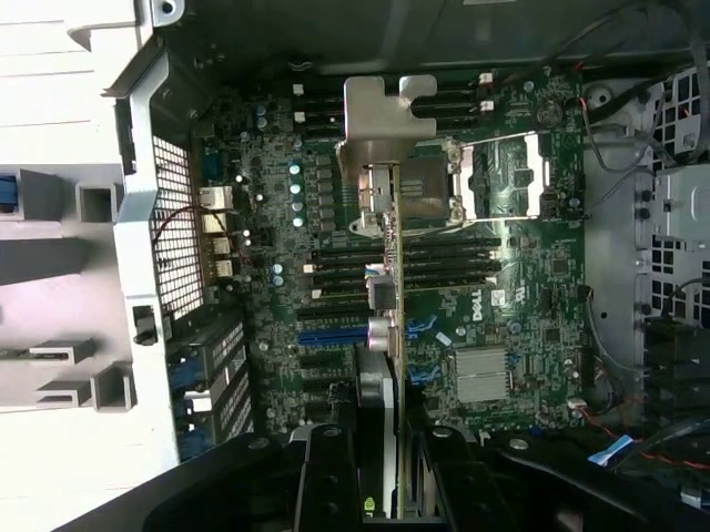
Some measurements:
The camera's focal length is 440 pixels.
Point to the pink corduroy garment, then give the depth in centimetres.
not in frame
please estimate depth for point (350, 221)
~35.3 cm
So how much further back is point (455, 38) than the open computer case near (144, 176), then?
~7.2 cm
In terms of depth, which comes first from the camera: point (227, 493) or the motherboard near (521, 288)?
point (227, 493)
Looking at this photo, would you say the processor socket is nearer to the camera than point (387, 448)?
no
